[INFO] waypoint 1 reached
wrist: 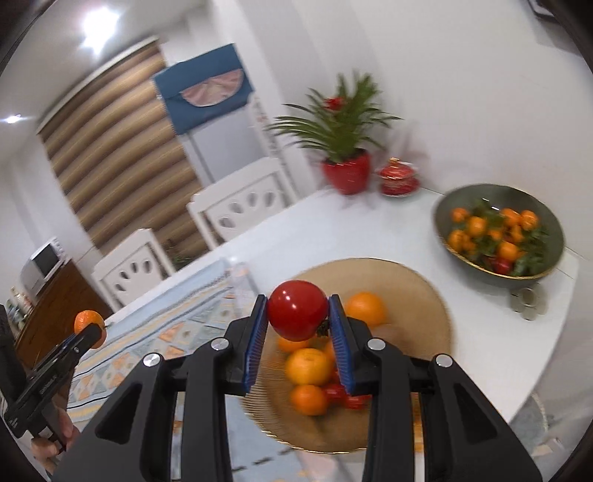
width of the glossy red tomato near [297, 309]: 1.2in
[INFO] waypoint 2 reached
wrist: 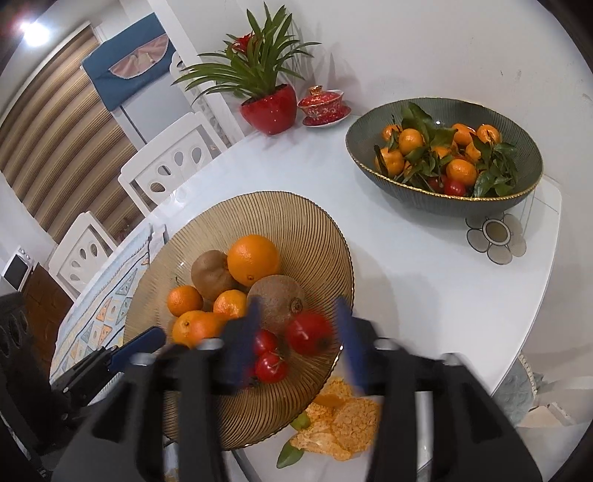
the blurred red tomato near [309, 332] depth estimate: 6.6in
